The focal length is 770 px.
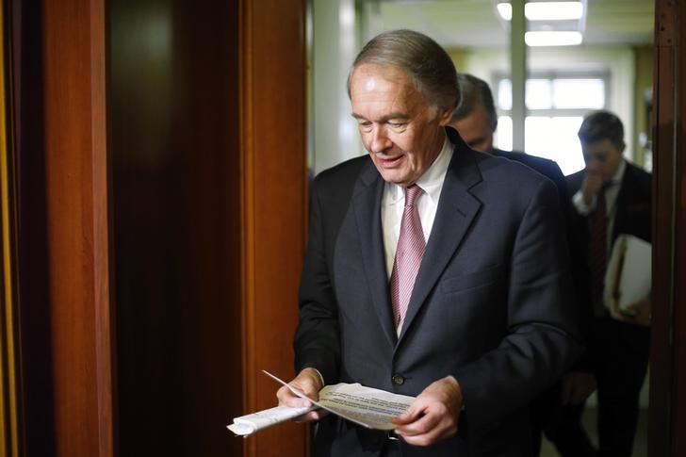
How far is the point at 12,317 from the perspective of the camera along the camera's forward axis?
5.27ft

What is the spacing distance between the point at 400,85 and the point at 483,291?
17.8 inches

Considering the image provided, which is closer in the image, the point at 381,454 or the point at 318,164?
the point at 381,454

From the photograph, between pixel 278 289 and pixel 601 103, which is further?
pixel 601 103

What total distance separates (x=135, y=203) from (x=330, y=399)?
758mm

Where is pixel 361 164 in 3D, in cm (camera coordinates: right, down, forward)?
(4, -15, 180)

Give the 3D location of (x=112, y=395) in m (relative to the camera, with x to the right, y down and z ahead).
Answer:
(-0.53, 0.38, 1.75)

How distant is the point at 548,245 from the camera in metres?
1.56

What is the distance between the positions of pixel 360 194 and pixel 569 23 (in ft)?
20.4

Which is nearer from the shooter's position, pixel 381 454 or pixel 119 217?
pixel 381 454

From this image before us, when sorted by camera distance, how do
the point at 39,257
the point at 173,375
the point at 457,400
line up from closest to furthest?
the point at 457,400
the point at 39,257
the point at 173,375

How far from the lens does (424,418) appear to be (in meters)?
1.38

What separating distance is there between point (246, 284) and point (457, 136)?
92 cm

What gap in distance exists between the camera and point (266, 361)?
236cm

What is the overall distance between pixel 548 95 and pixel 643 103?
104 centimetres

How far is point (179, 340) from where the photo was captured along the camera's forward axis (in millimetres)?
2189

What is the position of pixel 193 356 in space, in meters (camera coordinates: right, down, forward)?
(-0.44, 0.37, 2.24)

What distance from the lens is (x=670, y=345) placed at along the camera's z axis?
217 cm

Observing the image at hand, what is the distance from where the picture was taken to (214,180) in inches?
88.9

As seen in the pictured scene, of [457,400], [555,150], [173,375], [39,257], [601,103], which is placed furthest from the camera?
[601,103]

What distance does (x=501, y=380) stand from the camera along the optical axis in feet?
4.92

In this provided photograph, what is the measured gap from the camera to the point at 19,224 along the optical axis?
65.5 inches

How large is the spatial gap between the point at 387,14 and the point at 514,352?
5654 mm
